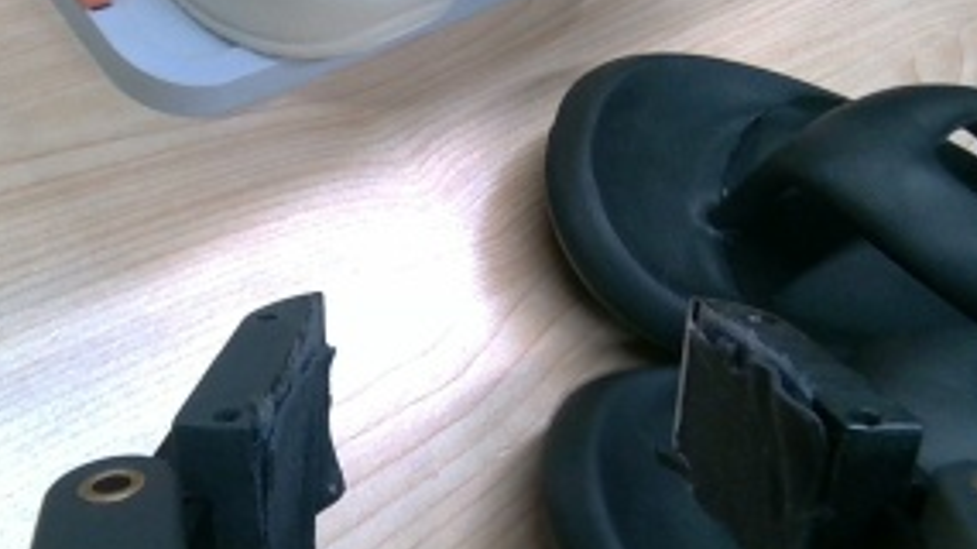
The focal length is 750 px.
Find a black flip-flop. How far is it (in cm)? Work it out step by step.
Location: (752, 190)
Edges: (850, 99), (852, 339)
Size in pixels = √((852 − 850)² + (339 − 99)²) = 240 px
True size ≈ 6.8 cm
Distance from the camera = focal length × true size / size in pixels = 750 × 6.8 / 240 = 21.2 cm
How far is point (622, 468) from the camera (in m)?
0.172
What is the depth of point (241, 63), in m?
0.192
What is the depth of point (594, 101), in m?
0.224
